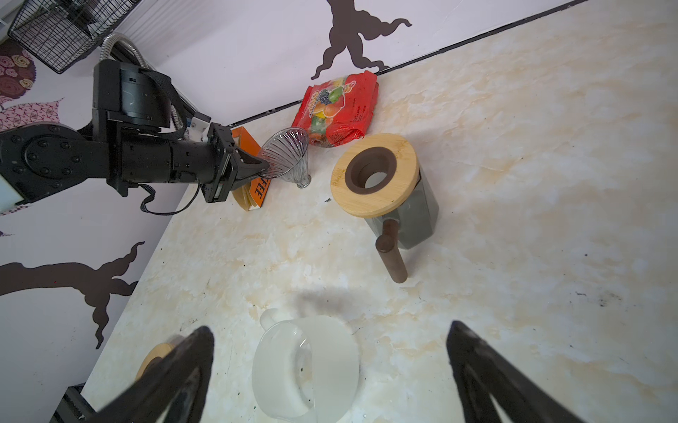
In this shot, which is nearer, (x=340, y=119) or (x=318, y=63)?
(x=340, y=119)

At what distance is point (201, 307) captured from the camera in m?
0.45

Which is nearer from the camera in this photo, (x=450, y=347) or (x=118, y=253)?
(x=450, y=347)

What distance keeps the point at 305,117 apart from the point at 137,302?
0.57 metres

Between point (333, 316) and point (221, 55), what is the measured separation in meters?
0.66

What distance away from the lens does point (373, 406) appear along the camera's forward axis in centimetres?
25.1

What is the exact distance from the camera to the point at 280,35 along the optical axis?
1.813ft

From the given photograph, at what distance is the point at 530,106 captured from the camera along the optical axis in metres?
0.32

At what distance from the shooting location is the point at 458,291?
0.26 m

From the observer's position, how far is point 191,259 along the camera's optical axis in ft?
1.77

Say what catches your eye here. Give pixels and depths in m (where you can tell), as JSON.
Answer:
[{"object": "smoky grey jug", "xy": [418, 216], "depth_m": 0.266}, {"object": "clear glass pitcher", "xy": [305, 369]}, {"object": "orange packet", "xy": [253, 190], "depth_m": 0.483}]

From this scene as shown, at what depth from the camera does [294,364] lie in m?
0.31

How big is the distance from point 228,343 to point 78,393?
17.59 inches

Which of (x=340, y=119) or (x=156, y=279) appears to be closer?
(x=340, y=119)

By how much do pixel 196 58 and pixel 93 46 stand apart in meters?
0.21

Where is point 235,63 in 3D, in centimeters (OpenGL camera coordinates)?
(-24.9, 34.4, -63.7)

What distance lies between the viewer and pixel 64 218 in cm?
55.8

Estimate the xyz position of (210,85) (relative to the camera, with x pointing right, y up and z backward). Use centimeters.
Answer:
(-35.3, 32.4, -71.3)
